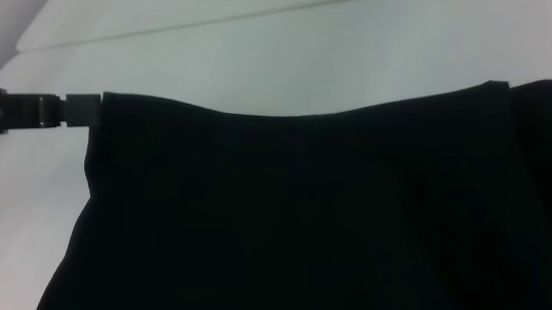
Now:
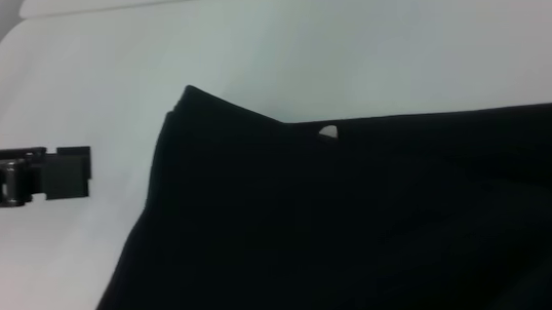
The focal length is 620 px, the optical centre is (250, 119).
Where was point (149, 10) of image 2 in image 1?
[125, 40]
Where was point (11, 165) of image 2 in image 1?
moved
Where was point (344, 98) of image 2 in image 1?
[274, 104]
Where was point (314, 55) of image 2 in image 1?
[254, 71]
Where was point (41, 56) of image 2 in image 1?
[33, 84]
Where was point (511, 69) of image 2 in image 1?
[398, 75]
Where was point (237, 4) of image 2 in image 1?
[197, 31]
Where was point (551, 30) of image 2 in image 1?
[430, 43]
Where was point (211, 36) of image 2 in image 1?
[175, 59]
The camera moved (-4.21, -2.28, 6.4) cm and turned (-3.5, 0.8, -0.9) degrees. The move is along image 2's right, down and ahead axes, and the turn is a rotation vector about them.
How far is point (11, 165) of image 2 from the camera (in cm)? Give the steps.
Match in image 1: it moved, so can't triangulate
Depth ≈ 32.1 cm
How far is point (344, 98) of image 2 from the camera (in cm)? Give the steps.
Match in image 1: (274, 104)
Lens distortion: small
Corrected for the turn = (274, 104) rotated by (3.5, -0.8, 0.9) degrees = (266, 66)
Shift in x = 266 - 344 = -78 px
Pixels from centre = 266 - 250 = 16 px
Depth = (focal length × move right - pixels from centre × move ahead) / shift = (620 × (-4.21) - 16 × 6.4) / (-78) = (-2610.2 - 102.4) / (-78) = -2712.6 / (-78) = 34.8 cm
